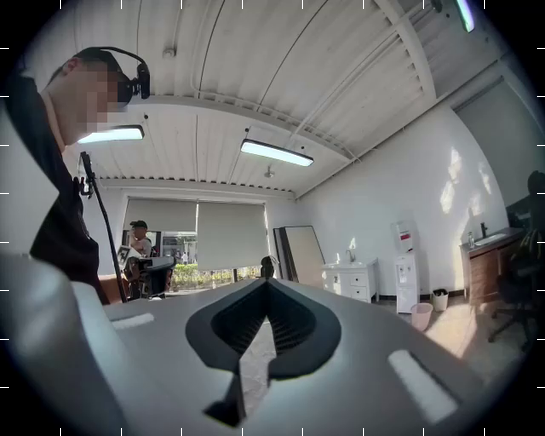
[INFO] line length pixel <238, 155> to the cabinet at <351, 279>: 3.05 m
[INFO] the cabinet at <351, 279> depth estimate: 1.93 m
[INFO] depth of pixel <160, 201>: 2.51 m
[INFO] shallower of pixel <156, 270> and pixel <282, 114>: Pixel <156, 270>
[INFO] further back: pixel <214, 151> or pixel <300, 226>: Pixel <300, 226>
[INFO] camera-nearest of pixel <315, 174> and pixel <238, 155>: Pixel <238, 155>
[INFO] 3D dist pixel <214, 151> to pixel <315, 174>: 2.39 m
